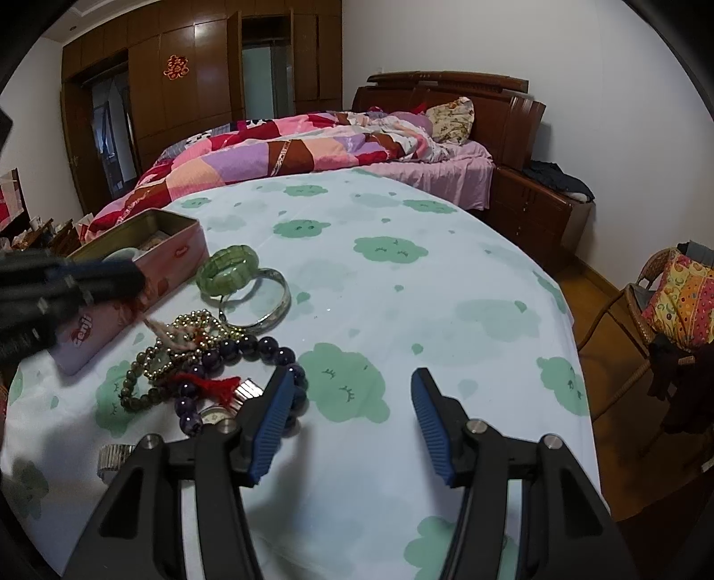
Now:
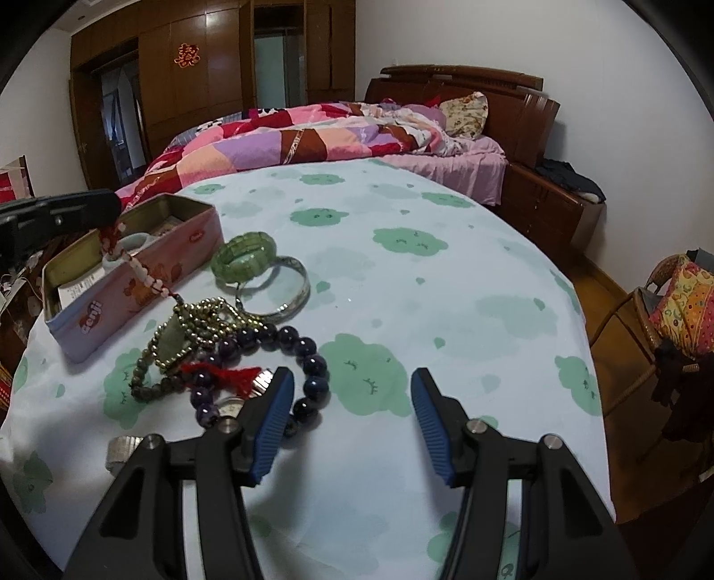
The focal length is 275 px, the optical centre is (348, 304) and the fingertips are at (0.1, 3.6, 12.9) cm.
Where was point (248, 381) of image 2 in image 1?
[229, 390]
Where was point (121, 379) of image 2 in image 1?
[112, 390]
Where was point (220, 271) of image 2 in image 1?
[203, 285]
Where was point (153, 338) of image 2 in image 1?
[141, 351]
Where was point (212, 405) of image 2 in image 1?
[196, 414]
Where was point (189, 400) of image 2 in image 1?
[174, 410]
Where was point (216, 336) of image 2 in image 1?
[200, 348]
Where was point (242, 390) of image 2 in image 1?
[223, 399]
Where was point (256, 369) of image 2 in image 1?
[236, 379]
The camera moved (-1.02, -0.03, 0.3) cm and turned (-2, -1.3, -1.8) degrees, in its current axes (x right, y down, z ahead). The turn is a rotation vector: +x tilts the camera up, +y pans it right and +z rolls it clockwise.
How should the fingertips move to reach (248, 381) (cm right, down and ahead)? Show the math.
In image 1: (229, 390)
Lens distortion: too large to triangulate
Estimated depth ≈ 13.8 cm
Right of the camera ≈ -5.4 cm
Down from the camera ≈ 4.2 cm
Offset = (right, down, depth) - fingertips = (-5.4, 4.2, 13.8) - (0.1, 3.6, 12.9) = (-5.5, 0.6, 0.9) cm
Would closing now pinch that exact spot? no
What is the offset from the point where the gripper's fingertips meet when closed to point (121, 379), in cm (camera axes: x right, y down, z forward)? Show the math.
In image 1: (112, 390)
Lens distortion: too large to triangulate
Estimated depth ≈ 13.9 cm
Right of the camera ≈ -16.1 cm
Down from the camera ≈ 5.3 cm
Offset = (right, down, depth) - fingertips = (-16.1, 5.3, 13.9) - (0.1, 3.6, 12.9) = (-16.2, 1.7, 1.0) cm
Would closing now pinch that exact spot? no
